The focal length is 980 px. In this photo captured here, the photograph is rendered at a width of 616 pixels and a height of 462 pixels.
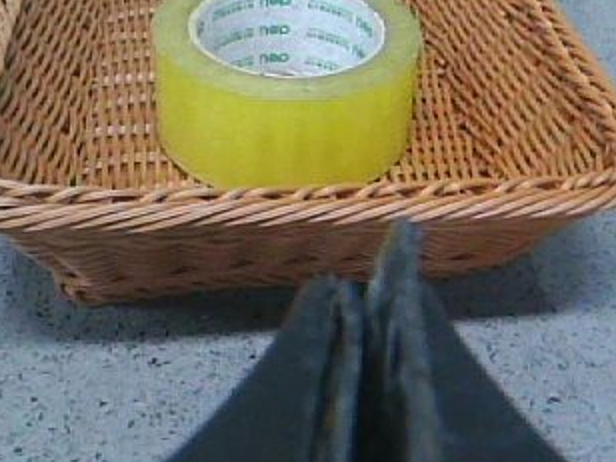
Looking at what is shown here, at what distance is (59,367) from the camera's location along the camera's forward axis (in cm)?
34.2

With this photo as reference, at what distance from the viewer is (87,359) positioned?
344mm

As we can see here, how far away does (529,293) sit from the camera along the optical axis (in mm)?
376

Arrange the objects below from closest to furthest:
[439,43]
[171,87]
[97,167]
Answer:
[171,87]
[97,167]
[439,43]

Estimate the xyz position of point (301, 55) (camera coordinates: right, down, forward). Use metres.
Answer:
(-0.003, -0.081, 0.449)

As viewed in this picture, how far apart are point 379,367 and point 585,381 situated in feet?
0.861

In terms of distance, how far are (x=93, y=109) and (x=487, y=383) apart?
378 millimetres

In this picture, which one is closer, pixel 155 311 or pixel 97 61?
pixel 155 311

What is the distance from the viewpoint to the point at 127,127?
17.07 inches

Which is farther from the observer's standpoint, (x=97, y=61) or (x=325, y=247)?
(x=97, y=61)

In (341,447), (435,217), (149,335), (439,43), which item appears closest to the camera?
(341,447)

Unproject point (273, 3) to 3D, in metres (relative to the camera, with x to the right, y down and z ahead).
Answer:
(-0.016, -0.102, 0.432)

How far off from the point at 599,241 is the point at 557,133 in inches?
2.00

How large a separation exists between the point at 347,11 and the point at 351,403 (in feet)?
1.135

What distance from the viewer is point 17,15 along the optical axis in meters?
0.398

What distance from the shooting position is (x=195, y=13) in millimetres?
405

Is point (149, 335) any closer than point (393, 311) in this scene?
No

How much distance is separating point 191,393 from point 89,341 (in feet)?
0.142

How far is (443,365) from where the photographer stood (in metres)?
0.089

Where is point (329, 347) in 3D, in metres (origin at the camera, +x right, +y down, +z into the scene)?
(0.002, 0.011, 0.096)

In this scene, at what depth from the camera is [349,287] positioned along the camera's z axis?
0.113 meters

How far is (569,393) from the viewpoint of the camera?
1.110 ft

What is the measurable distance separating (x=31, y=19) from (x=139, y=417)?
0.185 metres
